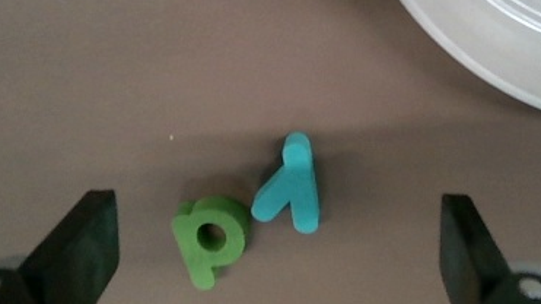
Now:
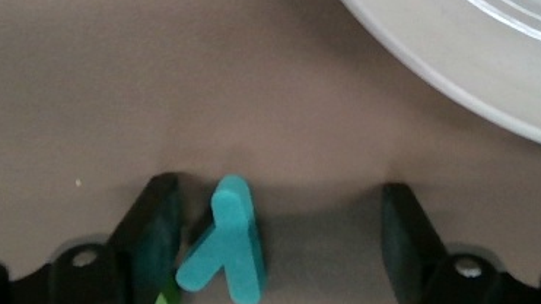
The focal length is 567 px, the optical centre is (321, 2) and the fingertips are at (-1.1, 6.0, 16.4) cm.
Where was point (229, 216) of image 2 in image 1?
[295, 161]
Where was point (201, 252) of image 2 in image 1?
[272, 191]
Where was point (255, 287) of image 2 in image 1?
[315, 218]
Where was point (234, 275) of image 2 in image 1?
[297, 209]
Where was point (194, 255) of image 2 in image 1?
[266, 193]
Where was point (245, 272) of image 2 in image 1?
[306, 206]
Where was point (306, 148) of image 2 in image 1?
[342, 104]
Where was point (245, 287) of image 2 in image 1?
[306, 218]
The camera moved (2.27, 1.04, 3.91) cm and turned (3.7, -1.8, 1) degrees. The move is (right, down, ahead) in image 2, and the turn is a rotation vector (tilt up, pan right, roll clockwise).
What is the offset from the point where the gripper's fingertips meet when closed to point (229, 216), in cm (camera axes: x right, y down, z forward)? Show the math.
Same point in image 1: (295, 161)
Lens distortion: small
With the camera's turn undone = (295, 161) rotated by (-3.7, 1.8, -1) degrees = (316, 201)
Disparity in x = 316 - 229 = 87 px
Pixels from centre = 316 - 321 = -5 px
Depth = (focal length · move right - pixels from centre · move ahead) / disparity = (567 · 2.27 - (-5) · 3.91) / 87 = (1287.09 - (-19.55)) / 87 = 1306.64 / 87 = 15.0 cm
Right of the camera = (x - centre x) · depth / focal length = (229 - 321) · 15.0 / 567 = -2.4 cm
Down from the camera = (y - centre y) · depth / focal length = (216 - 2) · 15.0 / 567 = 5.7 cm
From the fingertips = (right, down, depth) - fingertips = (-2.4, 5.7, 15.0) - (-1.1, 6.0, 16.4) = (-1.3, -0.3, -1.4) cm
Between the fingers? yes
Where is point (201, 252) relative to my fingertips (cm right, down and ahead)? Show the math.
Same point in image 1: (272, 191)
Lens distortion: small
With the camera's turn undone = (272, 191) rotated by (-3.7, 1.8, -1) degrees = (293, 233)
Disparity in x = 293 - 201 = 92 px
Pixels from centre = 293 - 321 = -28 px
Depth = (focal length · move right - pixels from centre · move ahead) / disparity = (567 · 2.27 - (-28) · 3.91) / 92 = (1287.09 - (-109.48)) / 92 = 1396.57 / 92 = 15.2 cm
Right of the camera = (x - centre x) · depth / focal length = (201 - 321) · 15.2 / 567 = -3.2 cm
Down from the camera = (y - centre y) · depth / focal length = (252 - 2) · 15.2 / 567 = 6.7 cm
From the fingertips = (right, down, depth) - fingertips = (-3.2, 6.7, 15.2) - (-1.1, 6.0, 16.4) = (-2.1, 0.7, -1.2) cm
Between the fingers? maybe
